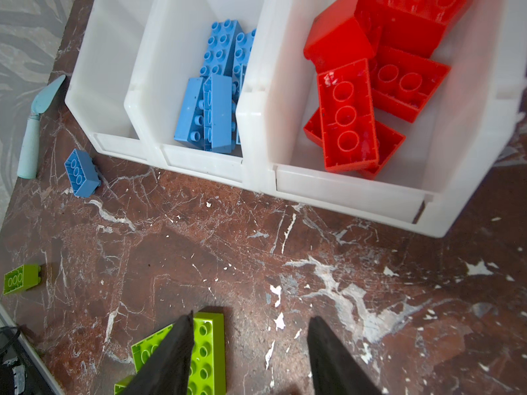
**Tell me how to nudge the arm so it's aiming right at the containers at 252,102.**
0.005 m to the right, 0.075 m up

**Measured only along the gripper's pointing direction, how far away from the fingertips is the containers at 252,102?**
~0.090 m

